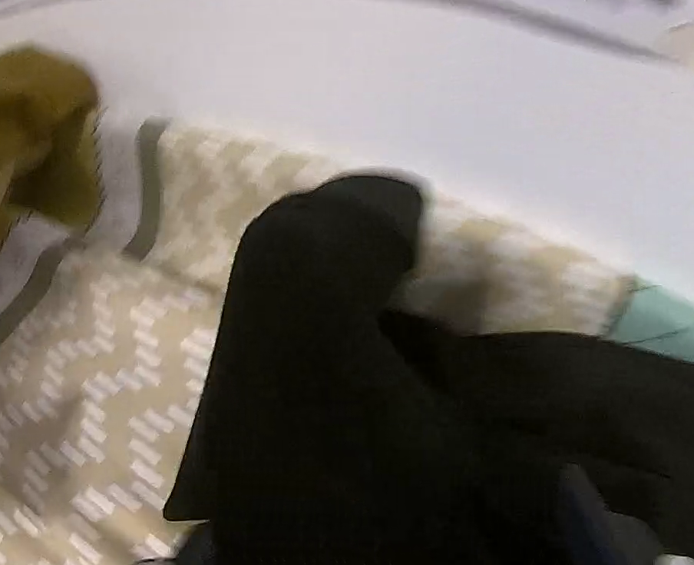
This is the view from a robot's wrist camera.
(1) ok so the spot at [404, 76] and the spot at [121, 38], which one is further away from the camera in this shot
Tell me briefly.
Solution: The spot at [121, 38] is the farther one.
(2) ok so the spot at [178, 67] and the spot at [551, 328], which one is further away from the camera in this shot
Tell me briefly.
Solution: The spot at [178, 67] is the farther one.
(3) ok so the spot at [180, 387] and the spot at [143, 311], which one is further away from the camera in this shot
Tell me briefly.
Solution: The spot at [143, 311] is the farther one.
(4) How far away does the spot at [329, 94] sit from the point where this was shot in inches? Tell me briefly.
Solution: Depth: 8.2 inches.
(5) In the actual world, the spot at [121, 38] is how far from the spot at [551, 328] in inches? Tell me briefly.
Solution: Approximately 11.7 inches.
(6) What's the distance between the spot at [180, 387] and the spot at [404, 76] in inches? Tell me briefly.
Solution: Straight line: 6.2 inches.
